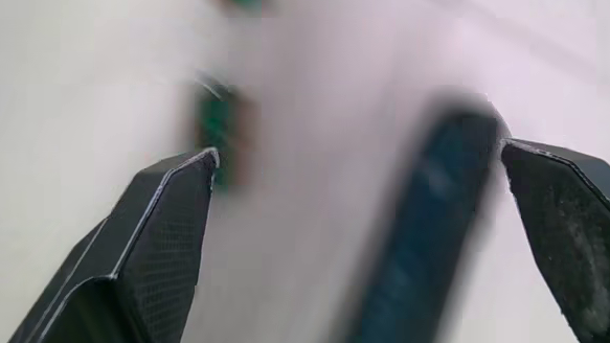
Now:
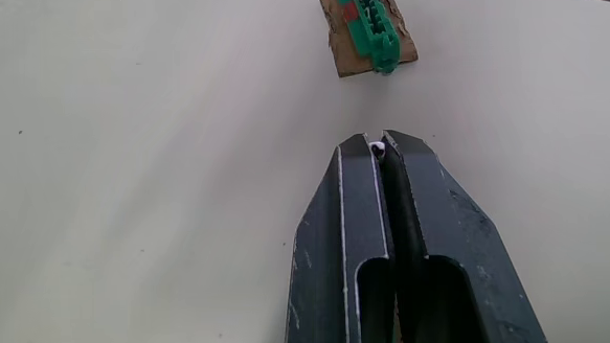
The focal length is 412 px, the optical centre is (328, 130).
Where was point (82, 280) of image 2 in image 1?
[30, 125]
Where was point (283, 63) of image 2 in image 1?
out of view
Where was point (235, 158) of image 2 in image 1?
[130, 52]
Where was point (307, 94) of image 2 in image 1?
[181, 11]
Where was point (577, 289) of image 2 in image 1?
[318, 138]
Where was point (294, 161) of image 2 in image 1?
[170, 57]
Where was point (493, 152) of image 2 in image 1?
[292, 61]
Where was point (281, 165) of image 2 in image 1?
[162, 59]
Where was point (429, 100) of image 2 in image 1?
[261, 24]
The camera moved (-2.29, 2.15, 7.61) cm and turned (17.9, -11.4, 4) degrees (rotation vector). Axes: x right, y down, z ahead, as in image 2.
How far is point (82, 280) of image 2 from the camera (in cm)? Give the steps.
Same point in image 1: (30, 125)
Lens distortion: small
Without the rotation = (30, 125) rotated by (-17.9, 11.4, -4) degrees = (134, 268)
Shift in x = 134 − 82 = 52 px
Pixels from centre = 134 − 328 = -194 px
Depth = (focal length × move right − pixels from centre × move ahead) / shift = (412 × (-2.29) − (-194) × 7.61) / 52 = (-943.48 − (-1476.34)) / 52 = 532.86 / 52 = 10.2 cm
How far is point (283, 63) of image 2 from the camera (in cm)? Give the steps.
Same point in image 1: out of view, so can't triangulate
Depth by eye ≈ 13.3 cm
